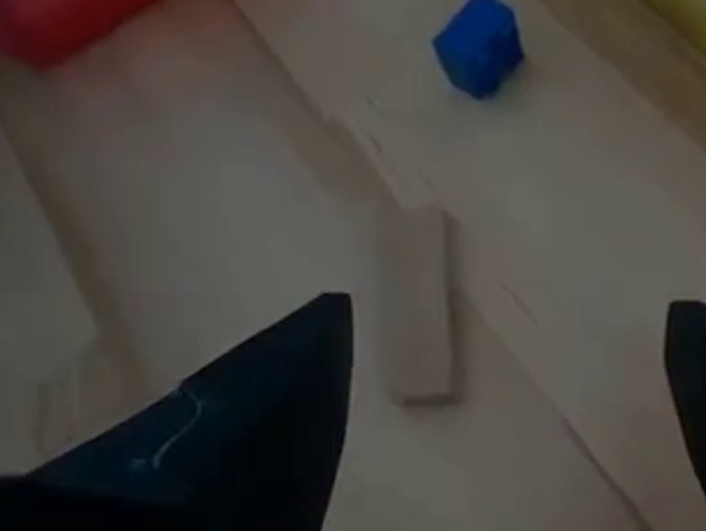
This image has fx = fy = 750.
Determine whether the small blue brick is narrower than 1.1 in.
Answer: No
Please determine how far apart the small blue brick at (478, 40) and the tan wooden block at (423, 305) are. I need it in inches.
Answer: 4.3 in
